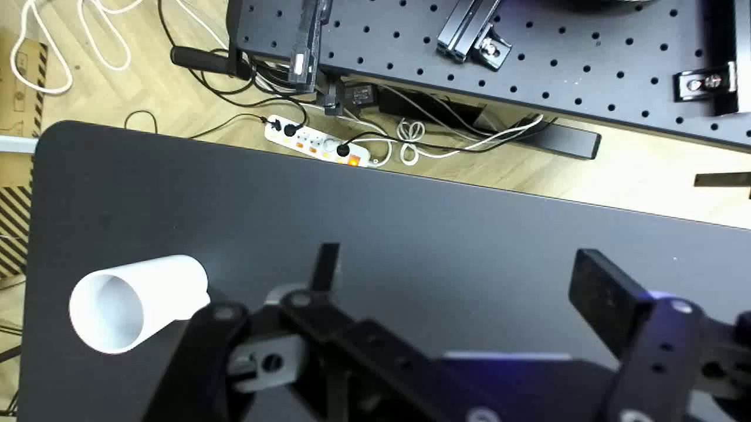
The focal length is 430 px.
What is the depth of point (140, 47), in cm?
151.9
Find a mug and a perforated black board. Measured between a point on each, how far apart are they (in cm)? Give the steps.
Mug: at (158, 296), depth ≈ 45.9 cm
Perforated black board: at (528, 64), depth ≈ 46.1 cm
Gap across the image ≈ 46.7 cm
Depth gap = 46.1 − 45.9 = 0.2 cm
Distance = √(gap across the image² + depth gap²) = √(46.7² + 0.2²) = 46.7 cm
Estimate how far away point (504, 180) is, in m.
1.319
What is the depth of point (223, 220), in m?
0.538
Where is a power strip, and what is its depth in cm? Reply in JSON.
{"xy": [316, 143], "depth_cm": 133.3}
